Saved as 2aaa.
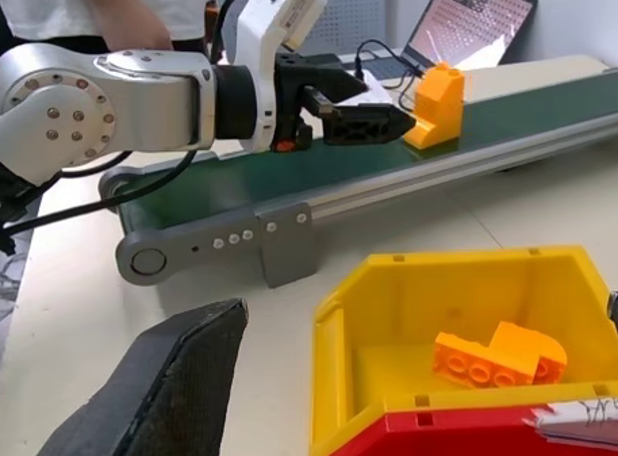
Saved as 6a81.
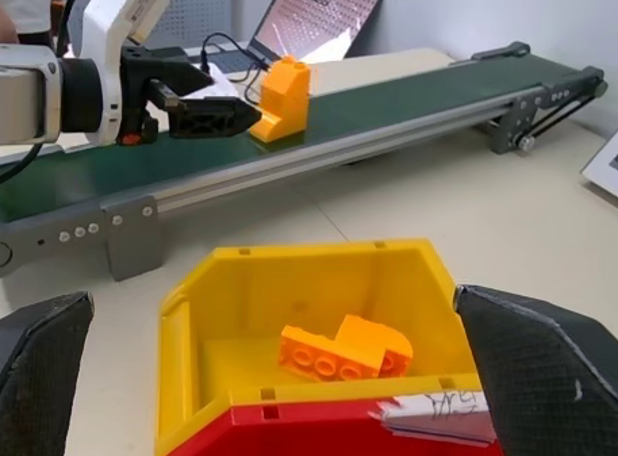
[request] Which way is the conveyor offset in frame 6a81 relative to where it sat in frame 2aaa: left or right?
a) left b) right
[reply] a
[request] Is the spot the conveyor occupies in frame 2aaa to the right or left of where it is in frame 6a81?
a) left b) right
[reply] b
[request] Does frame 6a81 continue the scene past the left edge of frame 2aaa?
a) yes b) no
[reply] b
